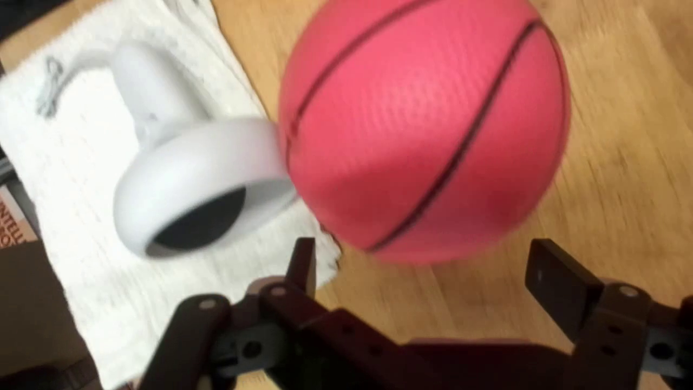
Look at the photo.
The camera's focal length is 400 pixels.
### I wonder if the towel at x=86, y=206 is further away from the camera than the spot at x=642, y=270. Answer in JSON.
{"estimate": true}

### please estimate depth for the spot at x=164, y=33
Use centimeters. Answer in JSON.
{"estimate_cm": 24.0}

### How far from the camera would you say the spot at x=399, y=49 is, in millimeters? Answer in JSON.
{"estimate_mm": 129}

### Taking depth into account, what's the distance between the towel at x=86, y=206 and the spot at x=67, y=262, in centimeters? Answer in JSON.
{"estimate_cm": 4.3}

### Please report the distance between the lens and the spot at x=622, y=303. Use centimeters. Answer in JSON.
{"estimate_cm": 11.1}

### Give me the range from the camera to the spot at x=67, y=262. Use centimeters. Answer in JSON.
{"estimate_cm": 27.6}

